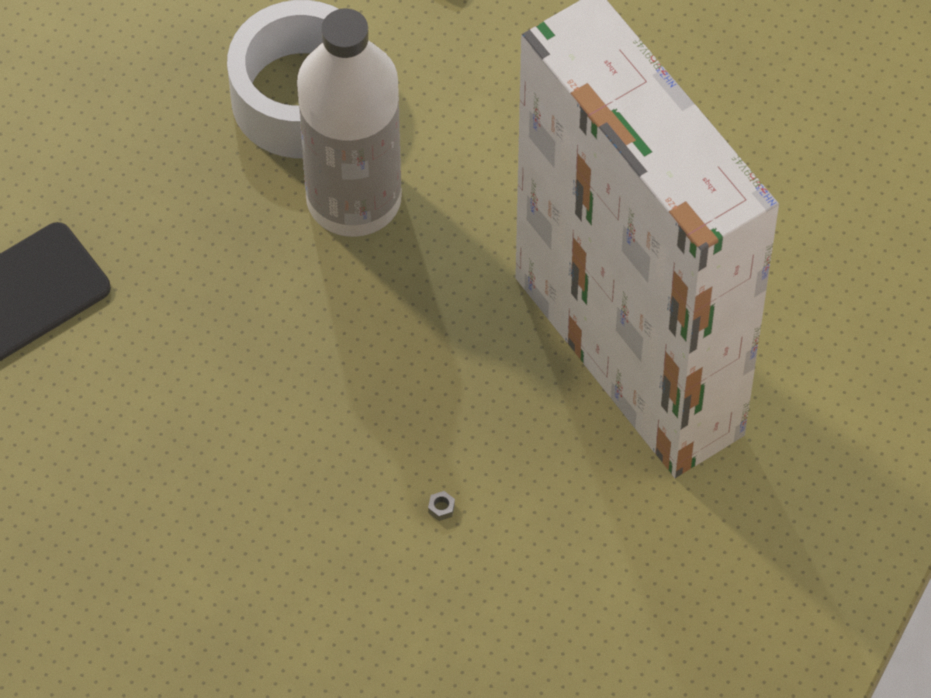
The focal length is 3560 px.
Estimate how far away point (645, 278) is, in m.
2.212
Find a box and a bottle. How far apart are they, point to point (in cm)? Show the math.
Box: at (640, 233), depth ≈ 217.7 cm
Bottle: at (350, 129), depth ≈ 233.5 cm
Gap across the image ≈ 19.7 cm
Depth gap = 233.5 − 217.7 = 15.8 cm
Total distance = √(gap across the image² + depth gap²) = √(19.7² + 15.8²) = 25.3 cm
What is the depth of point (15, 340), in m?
2.406
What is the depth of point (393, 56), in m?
2.527
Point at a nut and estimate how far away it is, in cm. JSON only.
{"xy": [443, 499], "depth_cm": 235.2}
